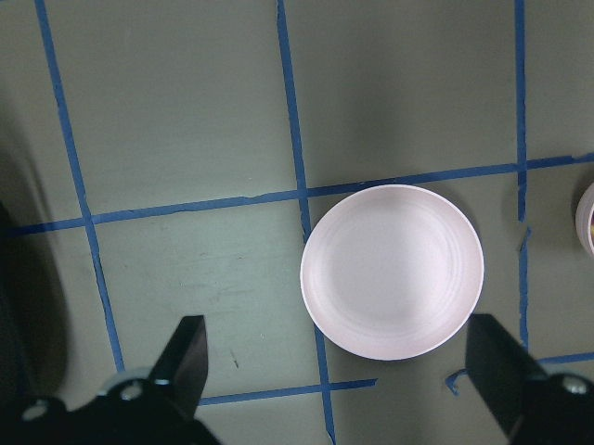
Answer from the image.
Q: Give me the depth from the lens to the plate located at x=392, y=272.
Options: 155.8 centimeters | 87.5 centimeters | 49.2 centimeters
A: 49.2 centimeters
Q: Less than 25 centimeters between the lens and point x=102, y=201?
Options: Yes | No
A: No
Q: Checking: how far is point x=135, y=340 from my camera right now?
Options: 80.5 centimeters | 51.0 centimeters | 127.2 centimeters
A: 51.0 centimeters
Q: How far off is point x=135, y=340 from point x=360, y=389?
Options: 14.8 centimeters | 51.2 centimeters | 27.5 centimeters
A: 27.5 centimeters
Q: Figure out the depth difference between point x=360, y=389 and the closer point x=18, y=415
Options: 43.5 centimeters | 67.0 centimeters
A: 43.5 centimeters
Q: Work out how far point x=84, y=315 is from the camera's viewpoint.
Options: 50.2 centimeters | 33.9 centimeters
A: 50.2 centimeters
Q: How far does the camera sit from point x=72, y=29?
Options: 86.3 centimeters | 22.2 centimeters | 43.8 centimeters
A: 43.8 centimeters
